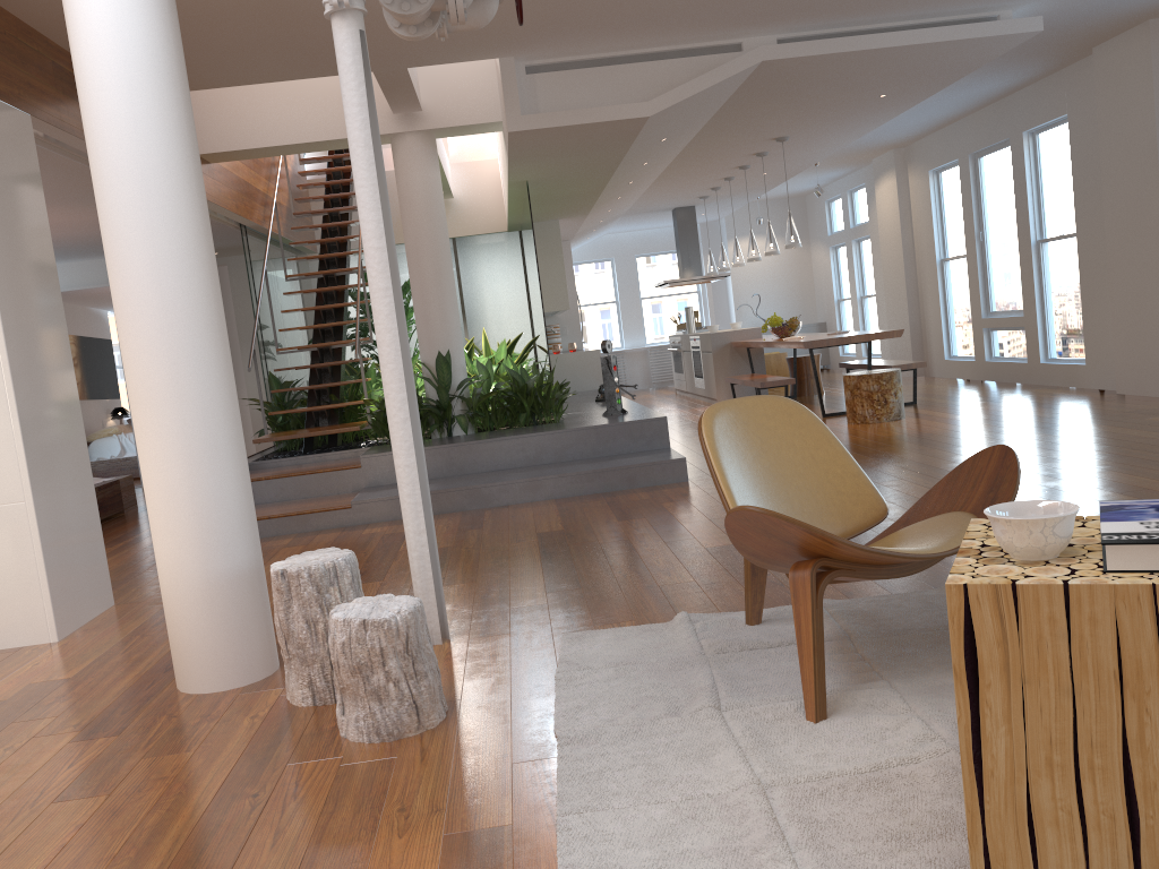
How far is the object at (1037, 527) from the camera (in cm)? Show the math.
Endpoints: (984, 510), (1078, 510)
Real size ≈ 16.2 cm
Apparent size = 1078 - 984 = 94 px
Focal length ≈ 1000 px
Depth = focal length × real size / apparent size = 1000 × 16.2 / 94 = 172.3 cm
